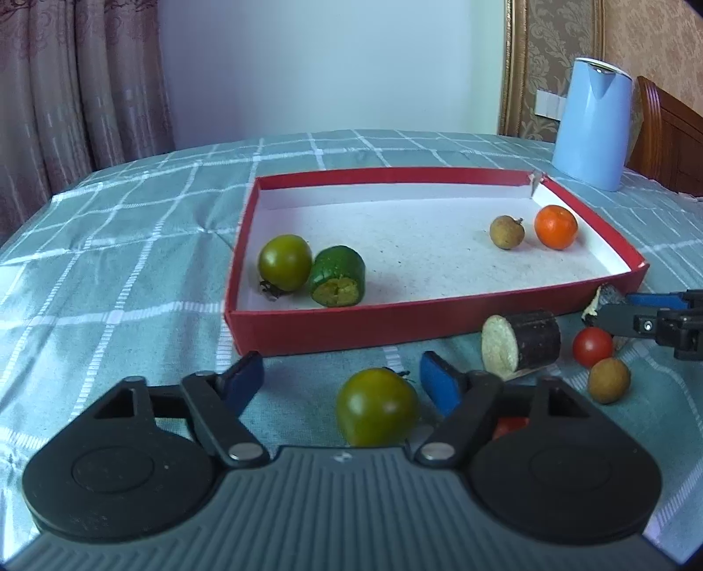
Query: Find the depth of the spot at column 470, row 124.
(a) 71cm
(b) 101cm
(c) 50cm
Result: (b)
Query: Straight-line distance, the spot at column 89, row 111 to the spot at column 470, row 124?
(a) 198cm
(b) 125cm
Result: (b)
Query: Would you say the spot at column 121, row 364 or the spot at column 215, row 283 is farther from the camera?
(a) the spot at column 121, row 364
(b) the spot at column 215, row 283
Result: (b)
Query: Say the depth of the spot at column 443, row 24.
(a) 80cm
(b) 149cm
Result: (a)
Query: Is it the spot at column 315, row 51 or the spot at column 89, row 111 that's closer to the camera?
(a) the spot at column 89, row 111
(b) the spot at column 315, row 51
Result: (a)
Query: Give me the direct distance from the spot at column 245, row 47 to the spot at column 315, row 51.
(a) 25cm
(b) 12cm
Result: (a)
